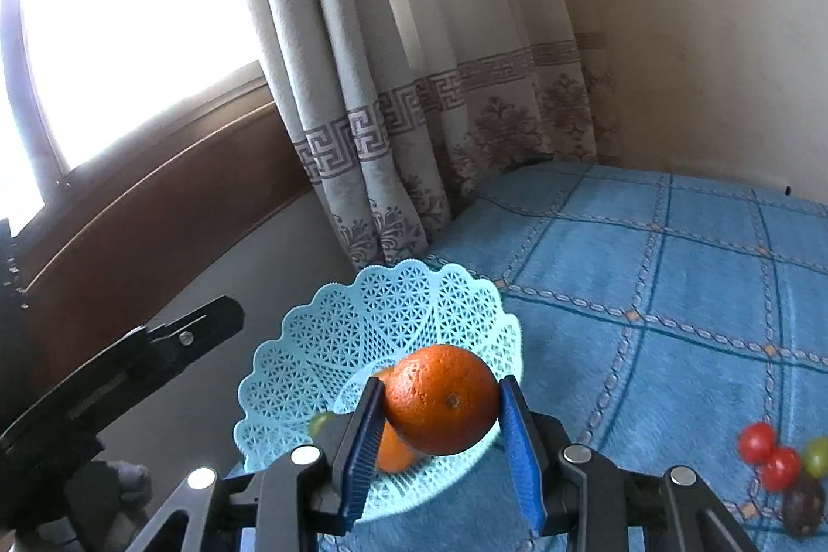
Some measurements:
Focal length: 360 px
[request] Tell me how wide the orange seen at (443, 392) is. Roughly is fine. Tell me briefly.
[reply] Close to 4 cm.
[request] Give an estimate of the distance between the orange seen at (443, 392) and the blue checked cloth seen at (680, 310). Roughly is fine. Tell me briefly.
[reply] Somewhere around 24 cm.
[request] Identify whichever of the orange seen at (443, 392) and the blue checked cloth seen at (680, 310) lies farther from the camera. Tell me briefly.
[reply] The blue checked cloth is the farther one.
